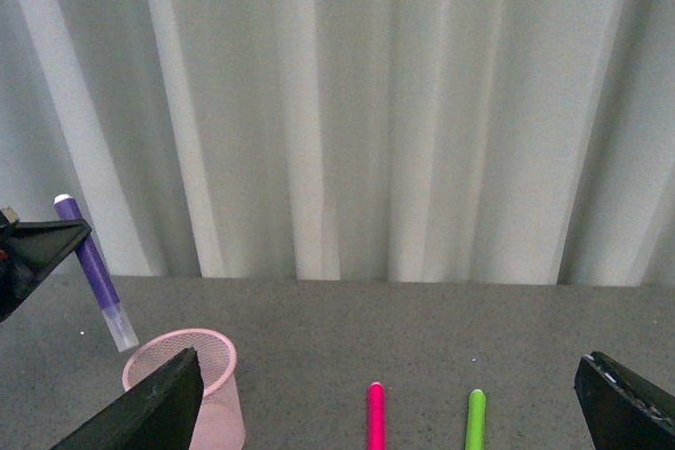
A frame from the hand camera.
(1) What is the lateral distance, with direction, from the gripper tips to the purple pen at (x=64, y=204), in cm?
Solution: 21.9 to the left
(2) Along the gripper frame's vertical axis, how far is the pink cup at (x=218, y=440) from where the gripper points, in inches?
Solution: 9.6 down
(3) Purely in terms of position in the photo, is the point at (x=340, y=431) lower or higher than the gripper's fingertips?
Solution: lower
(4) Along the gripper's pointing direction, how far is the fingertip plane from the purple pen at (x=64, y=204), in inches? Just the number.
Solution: 9.5
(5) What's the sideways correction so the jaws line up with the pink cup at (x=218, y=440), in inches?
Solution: 4.4 to the left
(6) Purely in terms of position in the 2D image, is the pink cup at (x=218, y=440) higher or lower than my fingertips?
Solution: lower
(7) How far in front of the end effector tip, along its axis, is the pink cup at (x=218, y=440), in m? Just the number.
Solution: 0.174
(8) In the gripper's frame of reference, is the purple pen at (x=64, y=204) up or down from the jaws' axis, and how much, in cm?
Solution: 6.3 down
